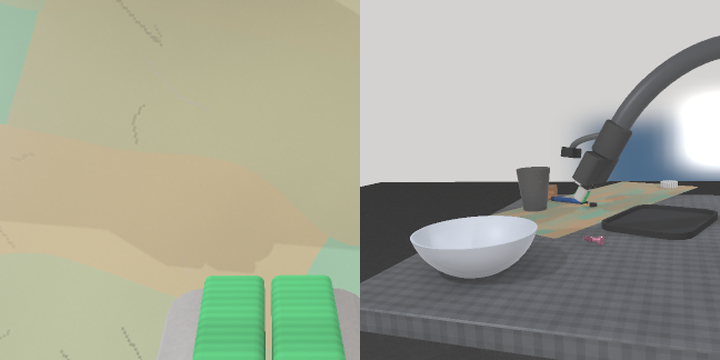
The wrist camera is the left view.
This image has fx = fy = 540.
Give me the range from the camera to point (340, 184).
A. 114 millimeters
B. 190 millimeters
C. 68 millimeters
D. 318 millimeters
A
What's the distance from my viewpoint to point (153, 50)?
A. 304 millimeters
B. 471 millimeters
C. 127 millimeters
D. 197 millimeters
C
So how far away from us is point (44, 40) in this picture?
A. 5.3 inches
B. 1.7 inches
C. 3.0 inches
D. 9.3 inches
A
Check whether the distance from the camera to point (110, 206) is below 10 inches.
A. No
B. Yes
B
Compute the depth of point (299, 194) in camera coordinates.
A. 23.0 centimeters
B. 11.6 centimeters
B
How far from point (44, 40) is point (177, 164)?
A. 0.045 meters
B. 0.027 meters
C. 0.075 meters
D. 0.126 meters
A
